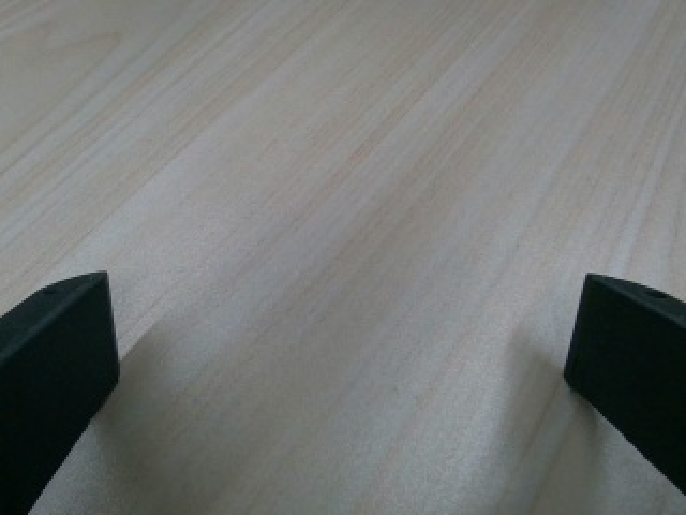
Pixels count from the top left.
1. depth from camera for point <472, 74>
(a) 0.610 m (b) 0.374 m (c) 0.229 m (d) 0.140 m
d
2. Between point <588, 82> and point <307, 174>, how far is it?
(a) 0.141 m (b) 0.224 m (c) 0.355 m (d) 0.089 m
d
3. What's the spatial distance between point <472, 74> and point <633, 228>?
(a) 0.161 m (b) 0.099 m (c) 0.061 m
c
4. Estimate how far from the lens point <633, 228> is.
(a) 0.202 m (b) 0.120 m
b
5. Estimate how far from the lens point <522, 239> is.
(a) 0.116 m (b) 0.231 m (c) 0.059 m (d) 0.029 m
a
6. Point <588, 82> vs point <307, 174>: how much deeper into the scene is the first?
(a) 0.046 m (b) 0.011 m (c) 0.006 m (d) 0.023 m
d
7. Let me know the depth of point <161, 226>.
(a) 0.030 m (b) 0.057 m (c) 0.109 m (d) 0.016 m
c
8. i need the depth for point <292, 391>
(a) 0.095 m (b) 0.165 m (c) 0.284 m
a
